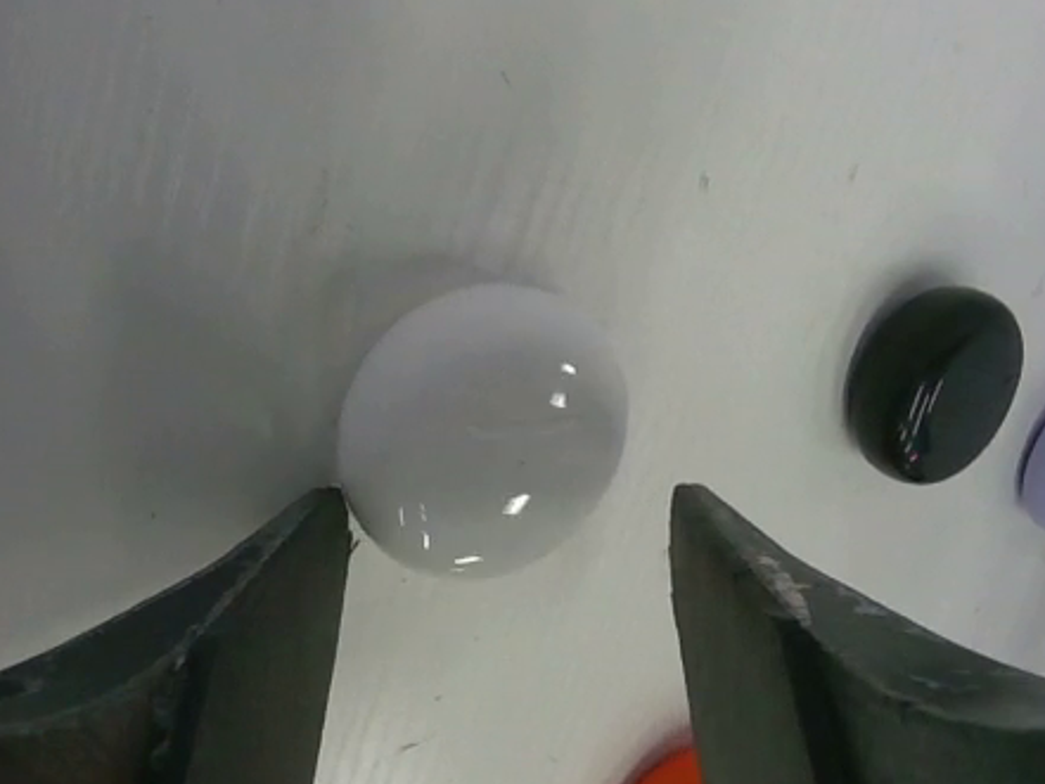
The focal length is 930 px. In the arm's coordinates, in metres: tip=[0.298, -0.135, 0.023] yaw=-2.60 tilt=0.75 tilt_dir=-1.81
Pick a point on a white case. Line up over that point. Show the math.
White case: pixel (482, 429)
Spot straight below the gripper: (502, 505)
Error right in the picture ≈ -0.004 m
Error up in the picture ≈ 0.015 m
Picture right, in the arm's axes = (cos(yaw), sin(yaw)) = (cos(-2.60), sin(-2.60)) = (-0.857, -0.516)
Picture up, in the arm's axes = (-sin(yaw), cos(yaw)) = (0.516, -0.857)
Move = error right · picture right + error up · picture up = -0.004 · (-0.857, -0.516) + 0.015 · (0.516, -0.857) = (0.011, -0.011) m
New position = tip + move = (0.298, -0.135) + (0.011, -0.011) = (0.309, -0.146) m
Length of the move = √(0.011² + (-0.011)²) = 0.016 m
Lined up before the move (within 0.02 m)? 0.016 < 0.02, so yes
